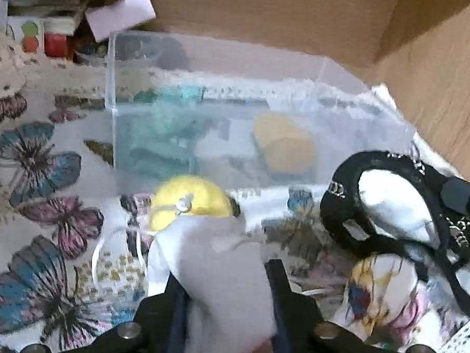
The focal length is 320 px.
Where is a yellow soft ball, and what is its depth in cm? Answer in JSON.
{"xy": [183, 192], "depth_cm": 17.6}
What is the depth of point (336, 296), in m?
0.19
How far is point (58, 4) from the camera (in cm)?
23.2
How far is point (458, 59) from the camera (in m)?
0.38
